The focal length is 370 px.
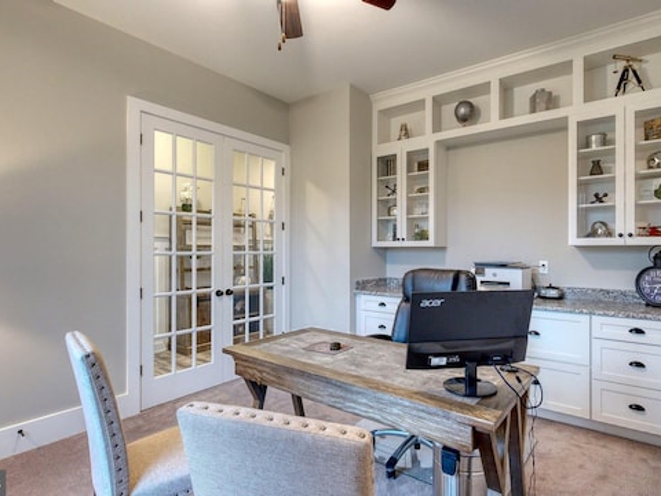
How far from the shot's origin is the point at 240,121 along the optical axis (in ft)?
12.2

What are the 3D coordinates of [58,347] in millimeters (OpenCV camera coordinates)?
(-1788, 663, 2660)

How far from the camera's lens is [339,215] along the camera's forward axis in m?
3.76

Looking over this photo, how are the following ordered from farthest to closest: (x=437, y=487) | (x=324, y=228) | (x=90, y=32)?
1. (x=324, y=228)
2. (x=90, y=32)
3. (x=437, y=487)

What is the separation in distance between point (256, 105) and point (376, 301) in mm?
2309

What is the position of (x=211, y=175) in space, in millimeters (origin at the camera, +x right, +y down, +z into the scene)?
(-1066, -658, 3506)

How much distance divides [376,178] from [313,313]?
5.21ft

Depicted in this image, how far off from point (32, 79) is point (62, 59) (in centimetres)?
24

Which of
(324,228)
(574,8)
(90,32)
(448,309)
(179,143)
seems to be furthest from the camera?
(324,228)

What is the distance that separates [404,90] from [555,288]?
236cm

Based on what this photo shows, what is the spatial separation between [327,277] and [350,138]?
4.67 feet

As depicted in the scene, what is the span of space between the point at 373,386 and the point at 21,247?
2384 millimetres

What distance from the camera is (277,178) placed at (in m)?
4.07

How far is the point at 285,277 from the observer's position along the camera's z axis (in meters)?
4.11

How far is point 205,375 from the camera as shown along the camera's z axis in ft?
11.5

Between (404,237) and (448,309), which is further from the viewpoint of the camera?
(404,237)

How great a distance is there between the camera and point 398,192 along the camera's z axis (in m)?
3.75

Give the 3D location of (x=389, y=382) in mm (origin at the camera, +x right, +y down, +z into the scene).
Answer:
(247, 556, 1524)

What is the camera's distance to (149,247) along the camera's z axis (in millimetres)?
3099

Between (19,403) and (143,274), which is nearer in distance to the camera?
(19,403)

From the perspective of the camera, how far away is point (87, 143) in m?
2.79

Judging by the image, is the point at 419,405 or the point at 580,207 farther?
the point at 580,207

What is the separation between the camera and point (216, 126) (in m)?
3.51
